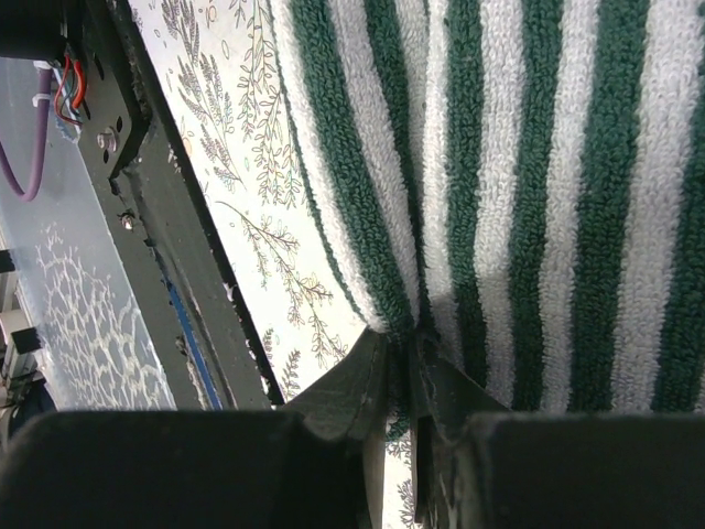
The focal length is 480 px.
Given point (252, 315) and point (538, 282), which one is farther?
point (252, 315)

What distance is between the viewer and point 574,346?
9.8 cm

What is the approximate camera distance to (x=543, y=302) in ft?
0.328

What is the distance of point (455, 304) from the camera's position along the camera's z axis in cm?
11.9

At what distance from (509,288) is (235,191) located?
0.154 m

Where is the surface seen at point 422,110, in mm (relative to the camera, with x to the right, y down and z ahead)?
(17, -36, 111)

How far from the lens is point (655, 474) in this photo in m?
0.029

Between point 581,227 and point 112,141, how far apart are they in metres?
0.276

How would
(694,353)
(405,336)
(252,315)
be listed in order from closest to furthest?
(694,353)
(405,336)
(252,315)

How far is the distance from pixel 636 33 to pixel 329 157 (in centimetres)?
6.7

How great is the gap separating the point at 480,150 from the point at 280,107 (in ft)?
0.361

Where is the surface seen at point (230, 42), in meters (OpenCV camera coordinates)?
(-0.049, -0.091, 0.203)

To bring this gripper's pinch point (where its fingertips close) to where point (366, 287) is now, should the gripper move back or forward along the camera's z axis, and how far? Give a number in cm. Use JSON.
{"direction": "back", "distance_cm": 2.7}

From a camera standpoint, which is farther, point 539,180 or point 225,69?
point 225,69

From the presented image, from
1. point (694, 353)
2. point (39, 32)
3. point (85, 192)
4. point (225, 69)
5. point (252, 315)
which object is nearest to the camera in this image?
point (694, 353)

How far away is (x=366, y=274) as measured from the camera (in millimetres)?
120

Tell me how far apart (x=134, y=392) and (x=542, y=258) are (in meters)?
0.377

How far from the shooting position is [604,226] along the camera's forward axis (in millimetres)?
86

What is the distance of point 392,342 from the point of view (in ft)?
0.394

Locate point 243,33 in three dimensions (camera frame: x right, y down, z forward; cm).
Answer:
(-4.2, -9.2, 19.5)

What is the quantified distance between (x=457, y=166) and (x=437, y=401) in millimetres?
51

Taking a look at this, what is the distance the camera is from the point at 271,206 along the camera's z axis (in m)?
0.206

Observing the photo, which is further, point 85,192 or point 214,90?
point 85,192

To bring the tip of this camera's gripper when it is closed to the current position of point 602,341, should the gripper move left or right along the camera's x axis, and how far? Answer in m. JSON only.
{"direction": "right", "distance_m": 0.037}

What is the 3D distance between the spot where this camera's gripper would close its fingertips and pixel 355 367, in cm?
5.1

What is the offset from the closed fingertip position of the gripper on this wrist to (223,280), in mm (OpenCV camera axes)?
(-80, -11, 102)

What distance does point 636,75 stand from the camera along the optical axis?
78 mm
